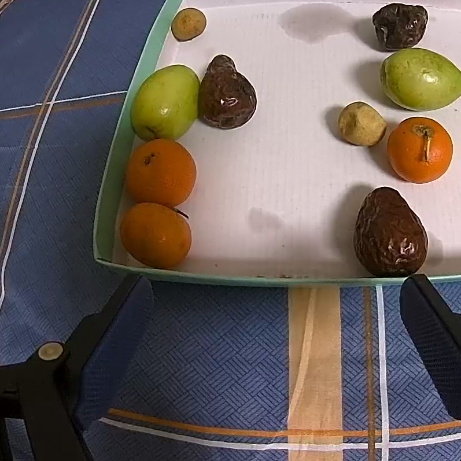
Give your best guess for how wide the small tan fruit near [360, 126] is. Maybe 2.6 centimetres.
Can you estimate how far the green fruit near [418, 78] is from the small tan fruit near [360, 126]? ~4.5 centimetres
